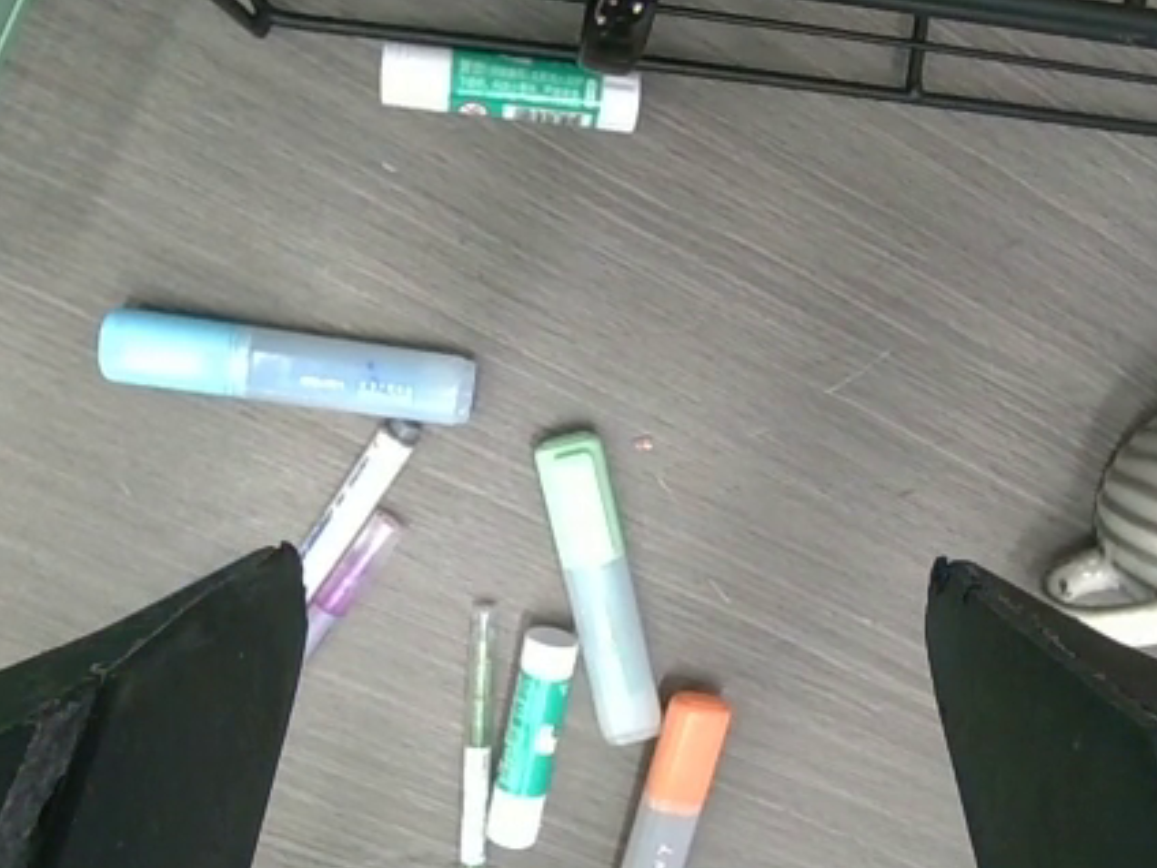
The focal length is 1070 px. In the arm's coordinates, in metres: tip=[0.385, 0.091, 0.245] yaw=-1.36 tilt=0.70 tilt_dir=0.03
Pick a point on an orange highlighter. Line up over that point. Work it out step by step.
Orange highlighter: pixel (691, 743)
Spot straight below the gripper: (525, 377)
Error right in the picture ≈ 0.058 m
Error up in the picture ≈ -0.135 m
Picture right, in the arm's axes = (cos(yaw), sin(yaw)) = (cos(-1.36), sin(-1.36)) = (0.209, -0.978)
Picture up, in the arm's axes = (-sin(yaw), cos(yaw)) = (0.978, 0.209)
Move = error right × picture right + error up × picture up = 0.058 × (0.209, -0.978) + (-0.135) × (0.978, 0.209) = (-0.120, -0.085) m
Target = tip + move = (0.385, 0.091) + (-0.120, -0.085) = (0.265, 0.006) m
Length of the move = √((-0.120)² + (-0.085)²) = 0.147 m
Lined up before moving (within 0.02 m)? 0.147 ≥ 0.02, so no
